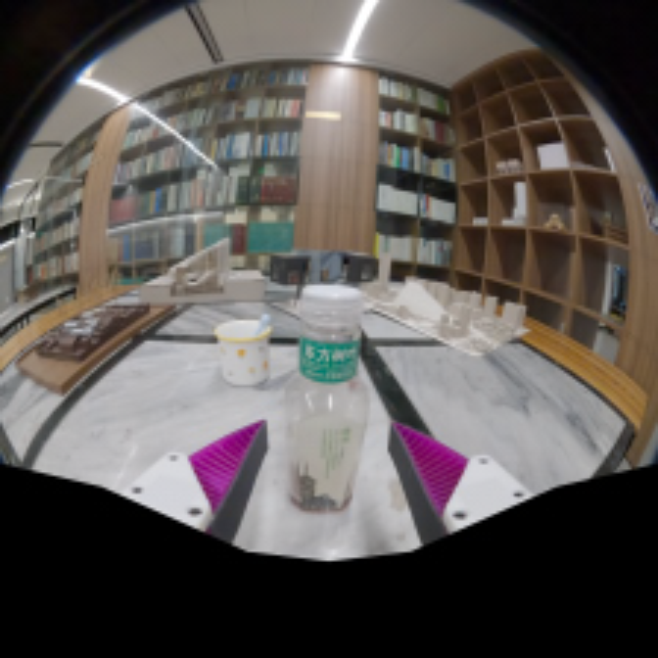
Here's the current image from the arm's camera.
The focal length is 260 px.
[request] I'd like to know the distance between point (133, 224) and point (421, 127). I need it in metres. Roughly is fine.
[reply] 3.31 metres
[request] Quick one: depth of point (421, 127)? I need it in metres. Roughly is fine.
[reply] 1.98 metres
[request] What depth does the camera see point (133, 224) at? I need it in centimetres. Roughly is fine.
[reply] 202 centimetres
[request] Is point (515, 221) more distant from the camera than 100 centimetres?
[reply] yes
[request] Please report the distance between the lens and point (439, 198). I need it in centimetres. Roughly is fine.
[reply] 263 centimetres
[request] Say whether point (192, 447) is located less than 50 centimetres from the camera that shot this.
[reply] yes
